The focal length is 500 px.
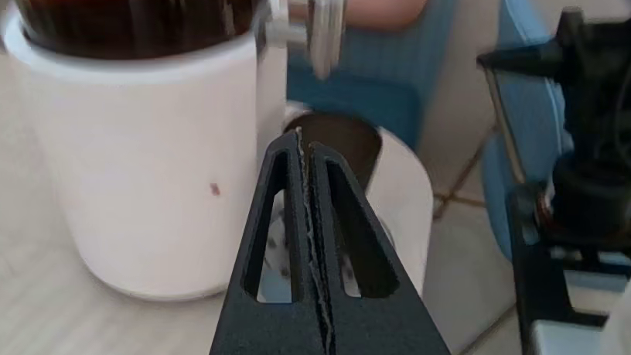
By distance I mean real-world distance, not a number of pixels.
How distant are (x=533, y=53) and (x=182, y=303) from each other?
15.96 inches

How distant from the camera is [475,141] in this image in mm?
1455

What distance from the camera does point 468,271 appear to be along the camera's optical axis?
146.2 centimetres

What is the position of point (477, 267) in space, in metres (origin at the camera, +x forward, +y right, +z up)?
(1.475, 0.447, -0.251)

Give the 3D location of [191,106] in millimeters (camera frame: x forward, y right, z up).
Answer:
(332, -84, 48)

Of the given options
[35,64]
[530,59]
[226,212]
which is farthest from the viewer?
[530,59]

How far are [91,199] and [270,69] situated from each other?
0.173 m

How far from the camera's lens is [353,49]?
1.355m

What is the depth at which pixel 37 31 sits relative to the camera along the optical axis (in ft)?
1.043

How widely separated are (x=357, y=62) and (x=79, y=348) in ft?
3.612

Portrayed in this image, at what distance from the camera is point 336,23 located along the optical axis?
337 millimetres

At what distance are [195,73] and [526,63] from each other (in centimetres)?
33.2

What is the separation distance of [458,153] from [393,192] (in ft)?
3.076

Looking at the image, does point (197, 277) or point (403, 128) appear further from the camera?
point (403, 128)

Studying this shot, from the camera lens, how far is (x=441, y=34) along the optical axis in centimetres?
126.8

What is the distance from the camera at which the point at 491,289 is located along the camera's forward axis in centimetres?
141.9

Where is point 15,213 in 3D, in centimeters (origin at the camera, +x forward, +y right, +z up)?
(54.2, -34.6, -4.1)

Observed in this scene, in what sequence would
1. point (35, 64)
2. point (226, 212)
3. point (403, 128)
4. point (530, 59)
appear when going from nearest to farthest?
point (35, 64) < point (226, 212) < point (530, 59) < point (403, 128)

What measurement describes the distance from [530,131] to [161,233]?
0.770 metres

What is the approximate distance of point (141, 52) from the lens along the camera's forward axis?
0.314 m

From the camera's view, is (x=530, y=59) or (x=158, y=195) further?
(x=530, y=59)

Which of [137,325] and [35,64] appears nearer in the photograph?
[35,64]

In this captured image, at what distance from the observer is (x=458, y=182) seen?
5.101 feet
